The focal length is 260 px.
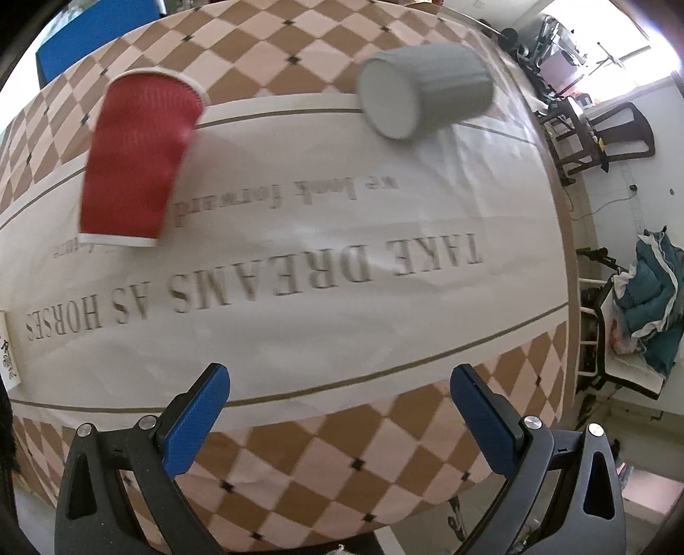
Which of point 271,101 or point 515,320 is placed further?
point 515,320

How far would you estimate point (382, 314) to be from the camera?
0.20 meters

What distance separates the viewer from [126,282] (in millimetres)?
155

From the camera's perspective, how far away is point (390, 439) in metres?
0.20

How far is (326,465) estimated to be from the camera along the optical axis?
18.9cm

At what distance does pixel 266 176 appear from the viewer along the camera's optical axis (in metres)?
0.18

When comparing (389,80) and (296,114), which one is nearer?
(389,80)

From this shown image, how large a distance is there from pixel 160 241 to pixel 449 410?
0.939 ft

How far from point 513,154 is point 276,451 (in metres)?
0.40

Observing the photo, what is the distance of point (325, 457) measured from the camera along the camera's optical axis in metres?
0.19

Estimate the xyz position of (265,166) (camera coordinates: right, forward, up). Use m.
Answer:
(-0.056, 0.179, 0.094)

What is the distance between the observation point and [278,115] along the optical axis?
0.18 m

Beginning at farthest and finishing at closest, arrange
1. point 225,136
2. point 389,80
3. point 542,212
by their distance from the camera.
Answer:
point 542,212
point 225,136
point 389,80

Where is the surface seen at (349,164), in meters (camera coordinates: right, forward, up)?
(0.007, 0.193, 0.100)

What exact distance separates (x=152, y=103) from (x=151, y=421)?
165 millimetres

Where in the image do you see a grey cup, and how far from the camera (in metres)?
[423,92], 0.132 metres

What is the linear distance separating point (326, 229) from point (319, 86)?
0.14 metres

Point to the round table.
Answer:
(342, 56)

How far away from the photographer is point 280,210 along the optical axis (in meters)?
0.18
